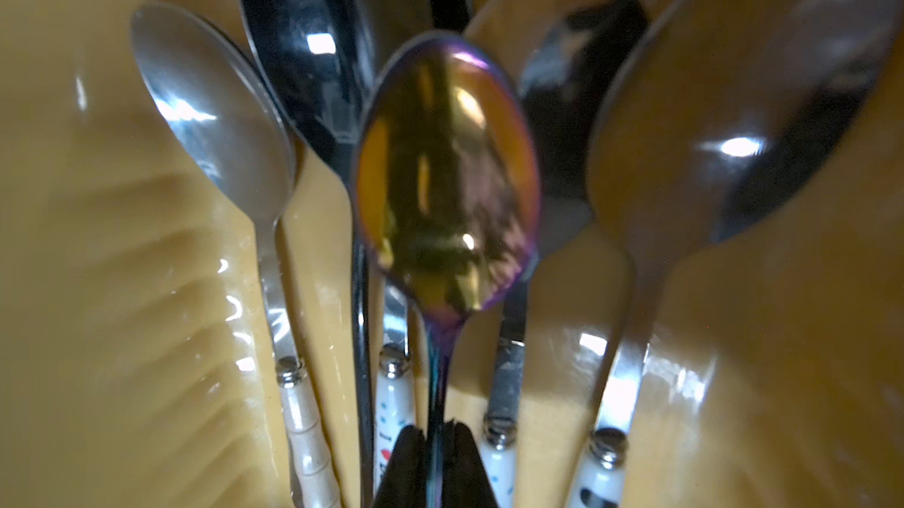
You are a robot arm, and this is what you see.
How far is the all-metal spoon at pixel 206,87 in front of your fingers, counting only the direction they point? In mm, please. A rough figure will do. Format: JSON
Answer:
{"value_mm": 21}
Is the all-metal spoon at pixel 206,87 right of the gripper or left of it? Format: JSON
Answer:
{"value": "left"}
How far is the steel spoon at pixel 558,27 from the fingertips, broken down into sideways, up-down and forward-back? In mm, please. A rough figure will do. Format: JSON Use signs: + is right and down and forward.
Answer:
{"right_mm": 19, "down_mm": -86, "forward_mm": 3}
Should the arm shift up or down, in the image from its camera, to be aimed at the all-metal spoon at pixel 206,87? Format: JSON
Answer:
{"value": "up"}
